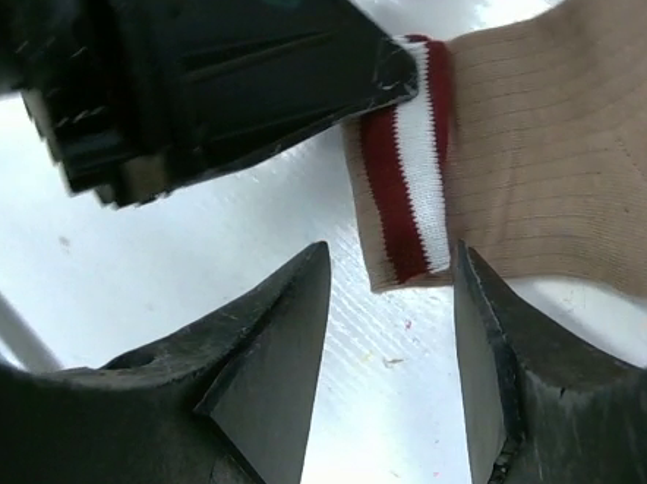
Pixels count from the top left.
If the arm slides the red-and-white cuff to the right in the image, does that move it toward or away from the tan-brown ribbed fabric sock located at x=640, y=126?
Toward
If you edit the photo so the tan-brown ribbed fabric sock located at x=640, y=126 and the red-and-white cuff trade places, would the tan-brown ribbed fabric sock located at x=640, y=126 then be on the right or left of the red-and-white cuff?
Left
